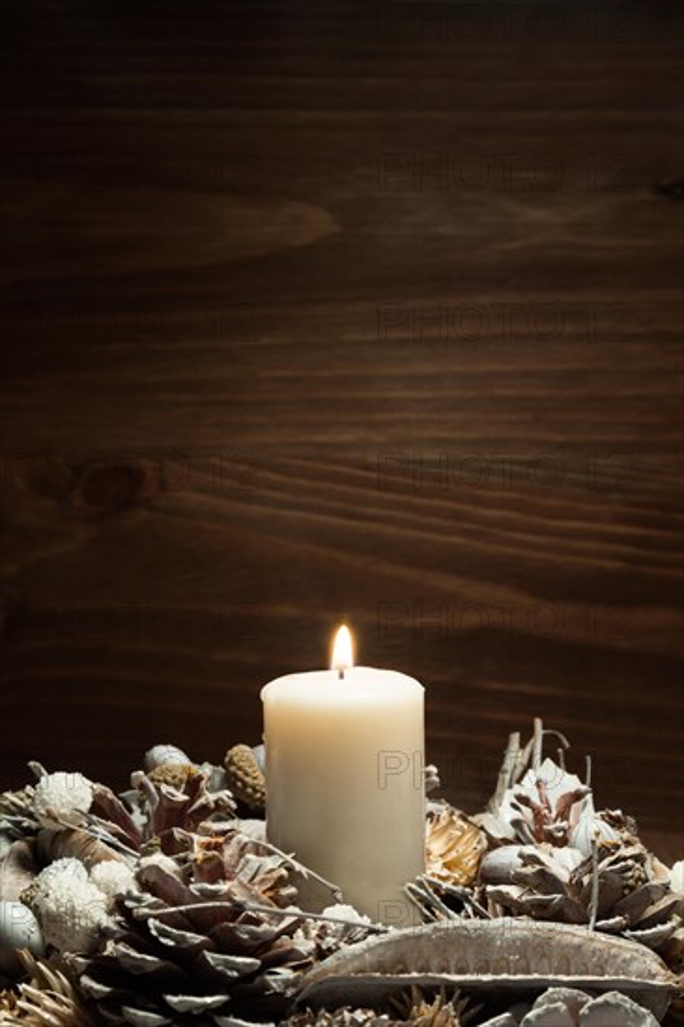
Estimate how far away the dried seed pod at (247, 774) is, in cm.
104.3
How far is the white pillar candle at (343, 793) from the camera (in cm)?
95.3
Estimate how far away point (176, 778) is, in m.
1.02
